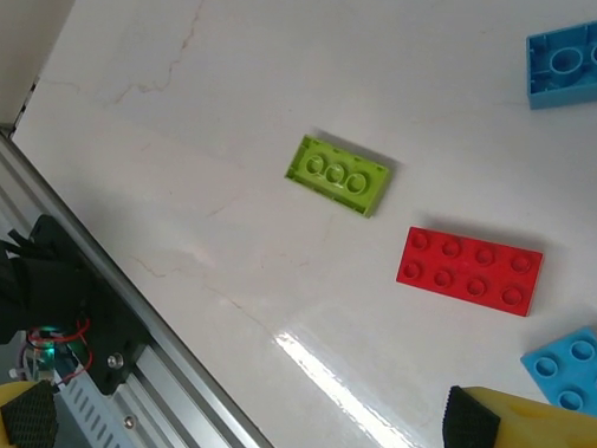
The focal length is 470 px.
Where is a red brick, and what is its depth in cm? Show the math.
Position in the image: (471, 270)
Edge pixels: (462, 299), (477, 239)
Apparent size = sqrt((477 - 462)^2 + (299 - 239)^2) = 62 px
True size: about 3.1 cm
Distance = focal length * true size / apparent size = 470 * 3.1 / 62 = 23.5 cm
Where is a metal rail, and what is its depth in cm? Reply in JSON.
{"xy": [175, 394], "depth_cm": 36.0}
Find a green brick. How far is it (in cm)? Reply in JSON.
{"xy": [341, 175], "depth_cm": 29.3}
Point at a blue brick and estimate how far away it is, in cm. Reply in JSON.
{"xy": [583, 371], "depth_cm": 20.2}
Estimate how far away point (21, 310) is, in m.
0.351
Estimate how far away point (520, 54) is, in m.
0.249
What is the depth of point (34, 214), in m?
0.502
